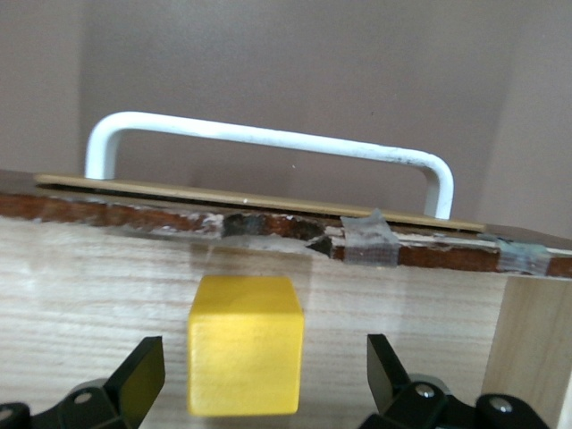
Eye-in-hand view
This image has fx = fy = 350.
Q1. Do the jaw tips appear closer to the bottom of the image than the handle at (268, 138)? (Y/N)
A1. Y.

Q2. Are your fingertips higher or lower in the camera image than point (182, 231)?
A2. Lower.

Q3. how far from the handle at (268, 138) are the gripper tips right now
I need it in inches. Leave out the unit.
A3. 3.7

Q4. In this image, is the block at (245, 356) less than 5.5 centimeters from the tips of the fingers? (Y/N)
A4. Y.

